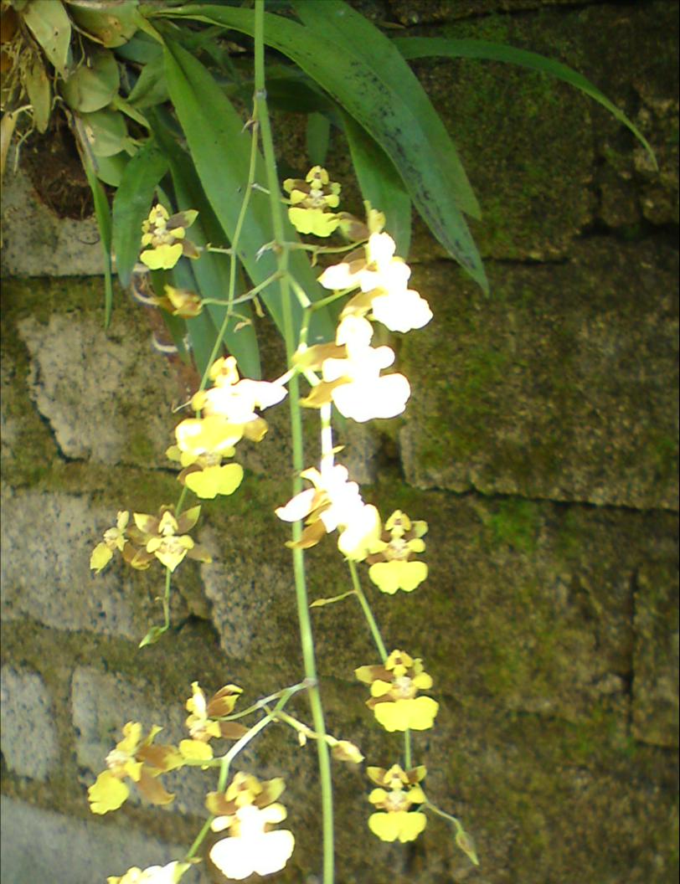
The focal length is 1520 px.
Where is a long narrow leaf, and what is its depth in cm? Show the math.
Pixel: (373, 114)
Edge pixels: (216, 5), (486, 289)
Size in the image = sqrt((486 - 216)^2 + (289 - 5)^2) = 392 px
Physical size: about 18.2 cm
Distance = focal length * physical size / size in the image = 1520 * 18.2 / 392 = 70.6 cm
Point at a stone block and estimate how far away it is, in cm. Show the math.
Pixel: (551, 379)
Edge pixels: (402, 427), (676, 340)
Size in the image = sqrt((676 - 402)^2 + (427 - 340)^2) = 287 px
Physical size: about 16.6 cm
Distance = focal length * physical size / size in the image = 1520 * 16.6 / 287 = 87.9 cm
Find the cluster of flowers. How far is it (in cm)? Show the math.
Pixel: (312, 506)
Edge pixels: (243, 877), (317, 167)
Size in the image = sqrt((317 - 243)^2 + (877 - 167)^2) = 714 px
Physical size: about 27.3 cm
Distance = focal length * physical size / size in the image = 1520 * 27.3 / 714 = 58.1 cm
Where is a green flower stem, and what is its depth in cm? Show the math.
Pixel: (235, 253)
Edge pixels: (203, 388), (256, 125)
Size in the image = sqrt((256 - 203)^2 + (388 - 125)^2) = 268 px
Physical size: about 11.4 cm
Distance = focal length * physical size / size in the image = 1520 * 11.4 / 268 = 64.7 cm
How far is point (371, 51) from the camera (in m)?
0.739
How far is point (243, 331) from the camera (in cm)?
79.4
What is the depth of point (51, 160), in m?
0.901
